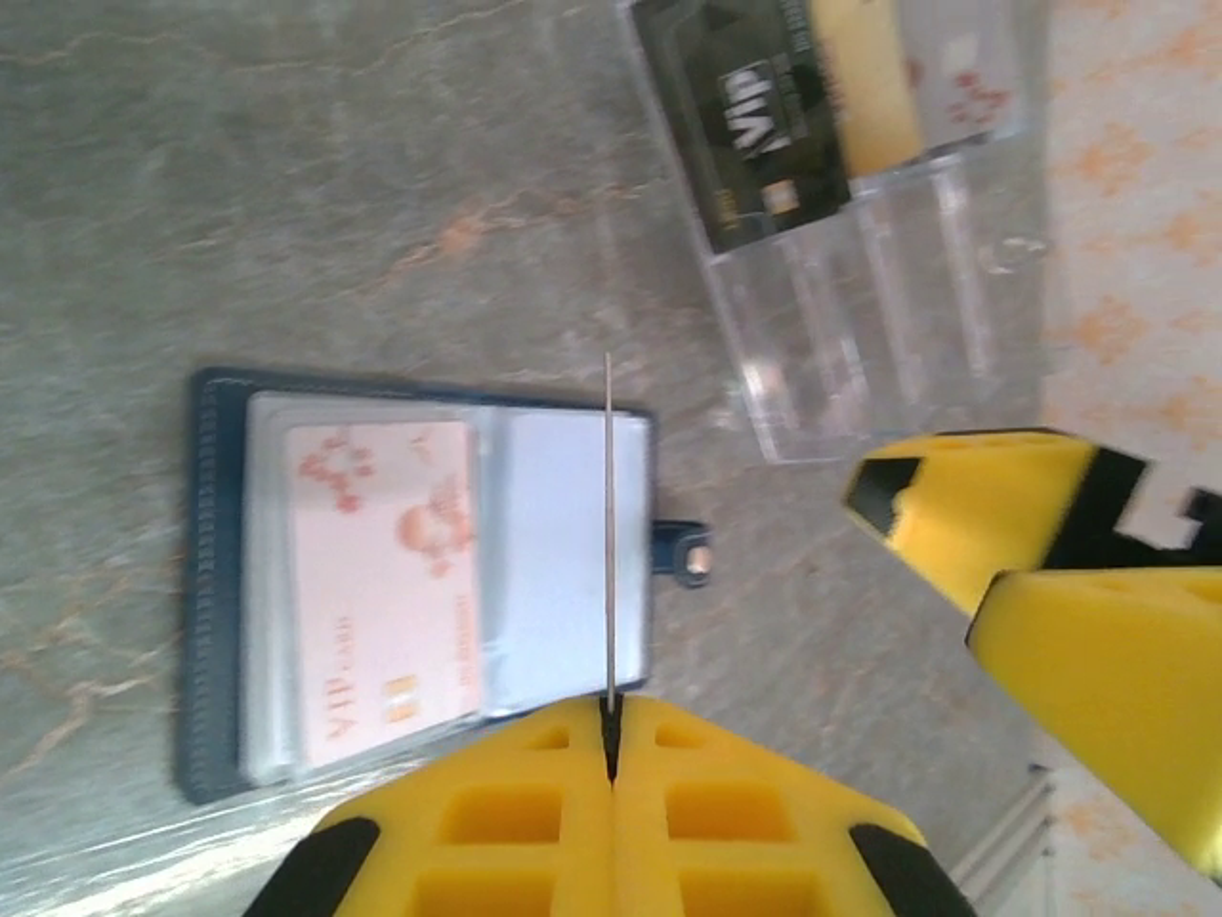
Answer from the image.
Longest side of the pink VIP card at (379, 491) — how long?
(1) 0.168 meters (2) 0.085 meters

(2)

